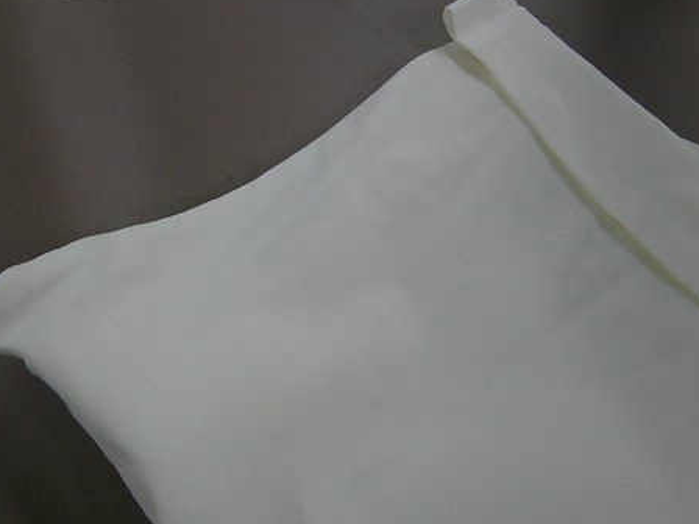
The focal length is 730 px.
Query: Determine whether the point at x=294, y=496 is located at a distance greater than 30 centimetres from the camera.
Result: No
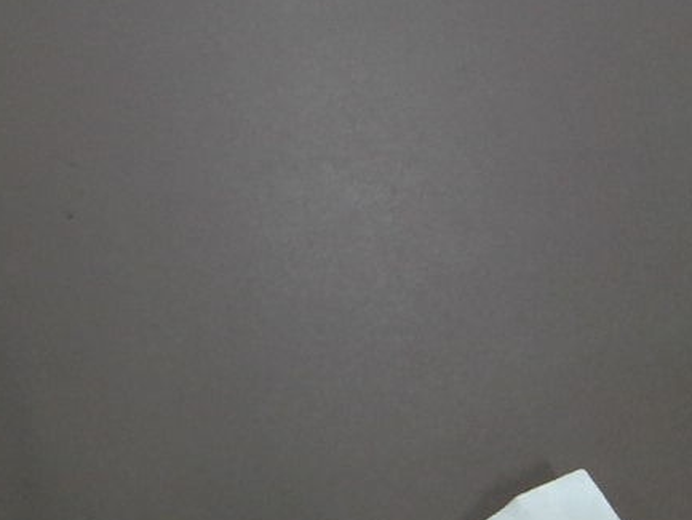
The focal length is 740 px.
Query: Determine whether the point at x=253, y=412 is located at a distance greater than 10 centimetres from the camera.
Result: Yes
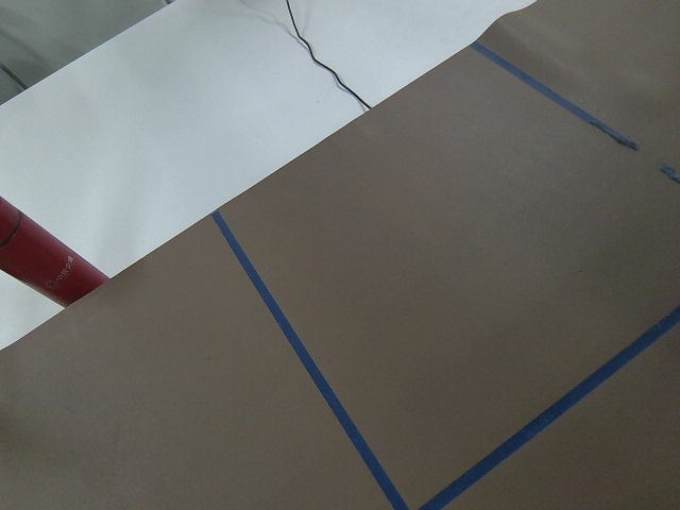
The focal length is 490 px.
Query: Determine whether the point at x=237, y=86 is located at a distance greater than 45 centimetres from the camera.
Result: Yes
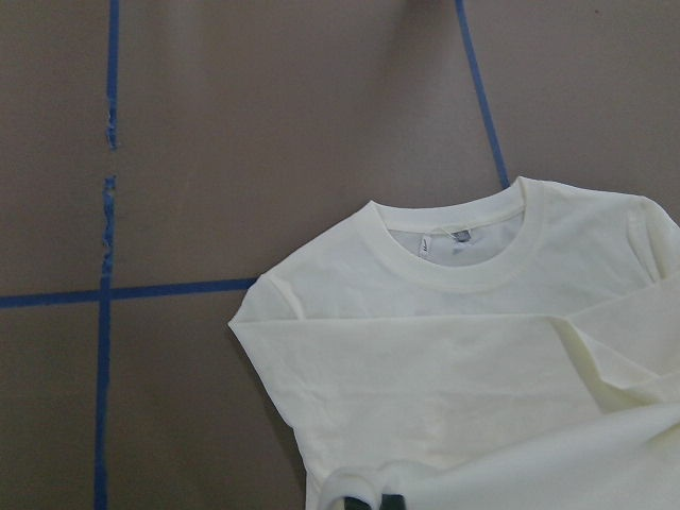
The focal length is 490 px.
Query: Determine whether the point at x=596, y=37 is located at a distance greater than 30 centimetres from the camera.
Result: Yes
